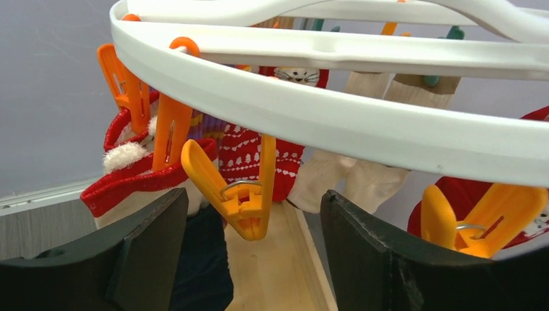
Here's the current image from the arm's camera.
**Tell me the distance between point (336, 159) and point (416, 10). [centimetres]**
approximately 26.4 centimeters

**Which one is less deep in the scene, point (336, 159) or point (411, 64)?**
point (411, 64)

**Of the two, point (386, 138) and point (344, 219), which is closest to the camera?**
point (386, 138)

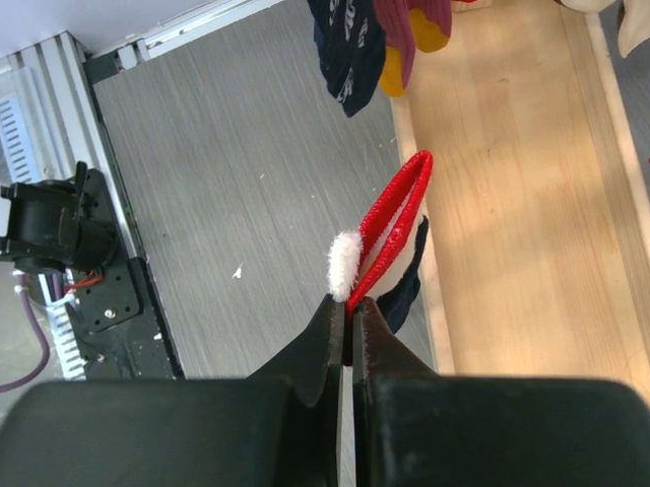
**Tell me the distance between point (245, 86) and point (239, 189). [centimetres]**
approximately 13.7 centimeters

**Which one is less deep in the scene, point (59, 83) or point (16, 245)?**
point (16, 245)

